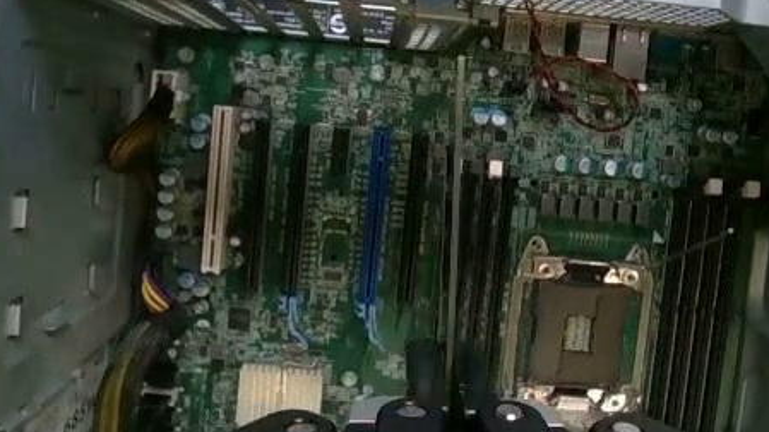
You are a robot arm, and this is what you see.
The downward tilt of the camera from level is 86 deg.
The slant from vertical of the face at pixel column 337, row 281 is 83 deg.
